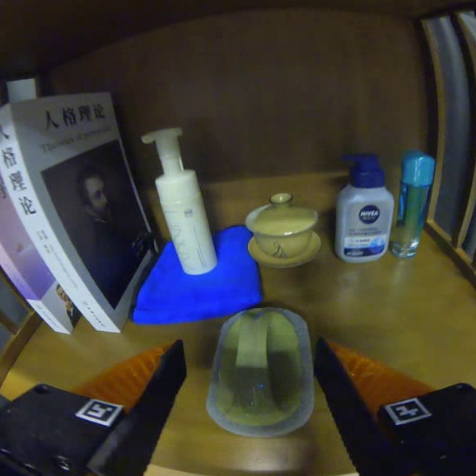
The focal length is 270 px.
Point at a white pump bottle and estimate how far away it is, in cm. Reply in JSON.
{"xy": [177, 183], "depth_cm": 24.5}
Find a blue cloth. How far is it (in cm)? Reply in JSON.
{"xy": [180, 298], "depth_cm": 25.2}
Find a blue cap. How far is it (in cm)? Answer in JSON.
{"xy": [418, 162], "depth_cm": 21.8}
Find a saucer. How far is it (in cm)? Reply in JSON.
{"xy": [265, 259], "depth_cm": 30.2}
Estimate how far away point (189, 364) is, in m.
0.21
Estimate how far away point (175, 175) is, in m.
0.25
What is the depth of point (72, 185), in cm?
19.6
